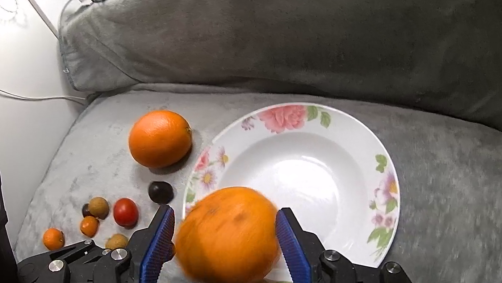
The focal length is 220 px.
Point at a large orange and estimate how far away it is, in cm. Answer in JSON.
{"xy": [159, 139], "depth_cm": 22.7}
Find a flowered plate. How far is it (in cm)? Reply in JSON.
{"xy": [316, 161], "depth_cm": 19.4}
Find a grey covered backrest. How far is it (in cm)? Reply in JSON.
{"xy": [385, 14], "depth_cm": 12.9}
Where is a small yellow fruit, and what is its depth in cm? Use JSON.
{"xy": [97, 204], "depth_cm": 25.0}
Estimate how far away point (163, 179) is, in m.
0.26
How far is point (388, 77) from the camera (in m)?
0.18
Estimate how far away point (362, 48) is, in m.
0.17
